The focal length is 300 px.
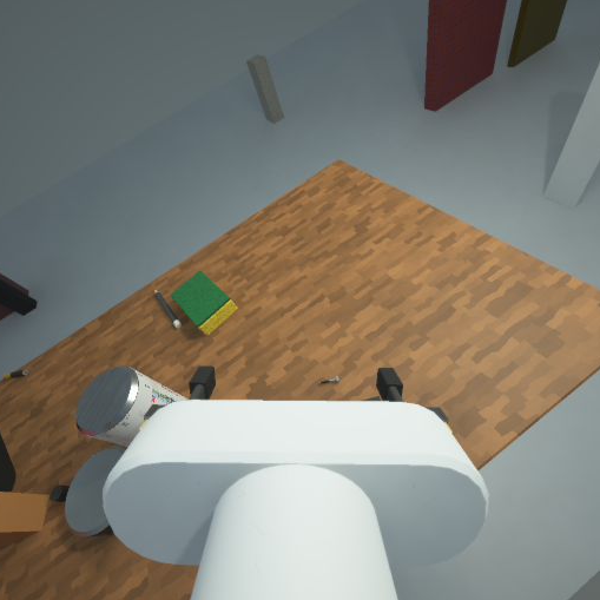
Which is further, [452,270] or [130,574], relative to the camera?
[452,270]

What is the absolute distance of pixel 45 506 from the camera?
35.2cm

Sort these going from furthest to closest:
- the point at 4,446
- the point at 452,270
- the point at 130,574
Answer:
the point at 4,446 → the point at 452,270 → the point at 130,574

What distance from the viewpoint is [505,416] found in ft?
0.91

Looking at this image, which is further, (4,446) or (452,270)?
(4,446)

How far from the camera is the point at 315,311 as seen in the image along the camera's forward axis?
0.41 metres

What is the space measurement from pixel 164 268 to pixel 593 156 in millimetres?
2240

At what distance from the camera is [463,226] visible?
422 mm

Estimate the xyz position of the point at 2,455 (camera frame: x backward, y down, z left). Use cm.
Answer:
(-40.6, 21.9, 41.7)

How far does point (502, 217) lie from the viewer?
1.46 m

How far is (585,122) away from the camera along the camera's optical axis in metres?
1.17

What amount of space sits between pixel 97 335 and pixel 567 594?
123.6 centimetres

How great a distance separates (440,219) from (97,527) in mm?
555

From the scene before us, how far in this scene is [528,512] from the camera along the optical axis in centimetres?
83.4

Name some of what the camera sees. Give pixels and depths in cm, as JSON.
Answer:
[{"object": "battery", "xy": [15, 375], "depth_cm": 49.9}, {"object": "can", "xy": [119, 404], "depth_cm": 25.9}, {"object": "block", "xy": [2, 520], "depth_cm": 30.8}, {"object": "sponge", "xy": [204, 302], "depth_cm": 43.8}, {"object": "pencil", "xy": [167, 310], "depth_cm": 48.2}, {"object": "cap", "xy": [59, 493], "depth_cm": 33.7}]

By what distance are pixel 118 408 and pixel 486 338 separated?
0.37 metres

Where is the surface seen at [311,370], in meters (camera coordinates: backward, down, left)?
(-0.360, 0.086, -0.015)

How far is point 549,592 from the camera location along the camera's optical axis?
738 mm
